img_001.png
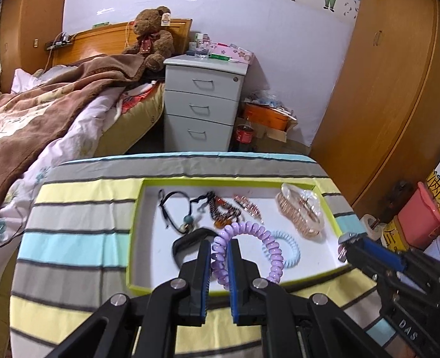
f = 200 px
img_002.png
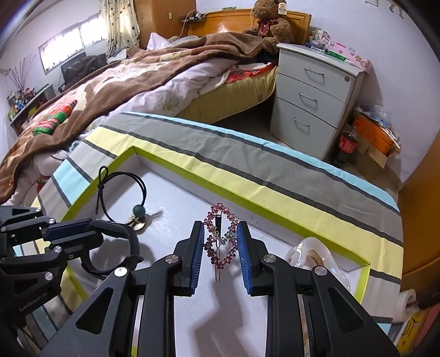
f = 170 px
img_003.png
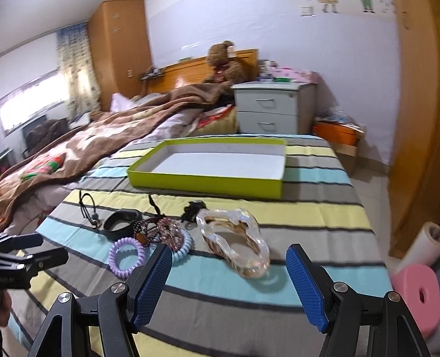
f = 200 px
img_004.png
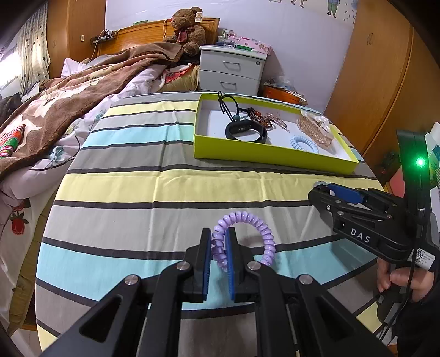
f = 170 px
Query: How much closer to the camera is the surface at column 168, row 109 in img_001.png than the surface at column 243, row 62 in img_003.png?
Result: 38.1 cm.
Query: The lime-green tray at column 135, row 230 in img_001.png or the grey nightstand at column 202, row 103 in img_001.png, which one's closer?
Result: The lime-green tray.
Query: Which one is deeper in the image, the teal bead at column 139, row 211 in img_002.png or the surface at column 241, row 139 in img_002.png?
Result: The surface at column 241, row 139 in img_002.png.
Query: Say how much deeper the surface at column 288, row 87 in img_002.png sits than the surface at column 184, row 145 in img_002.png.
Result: 47.6 cm.
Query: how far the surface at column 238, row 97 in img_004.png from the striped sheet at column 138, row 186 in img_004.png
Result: 24.1 cm.
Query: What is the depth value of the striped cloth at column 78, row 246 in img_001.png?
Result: 19.0 cm.
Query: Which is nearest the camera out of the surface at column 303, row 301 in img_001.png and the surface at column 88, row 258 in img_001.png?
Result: The surface at column 303, row 301 in img_001.png.
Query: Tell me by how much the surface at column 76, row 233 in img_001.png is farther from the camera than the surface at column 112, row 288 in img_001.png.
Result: 3.6 cm.
